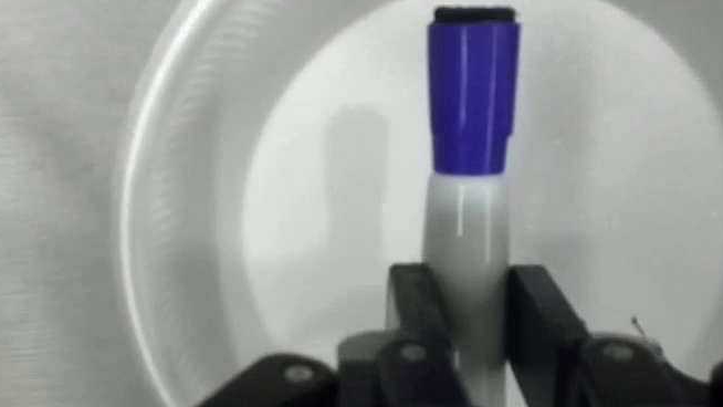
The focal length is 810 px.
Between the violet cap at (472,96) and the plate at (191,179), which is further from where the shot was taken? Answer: plate
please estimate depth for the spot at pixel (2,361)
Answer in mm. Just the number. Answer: 260
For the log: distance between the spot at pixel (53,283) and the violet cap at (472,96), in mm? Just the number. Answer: 160
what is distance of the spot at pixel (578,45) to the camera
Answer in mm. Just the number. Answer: 245
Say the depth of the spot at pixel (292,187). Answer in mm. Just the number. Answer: 248
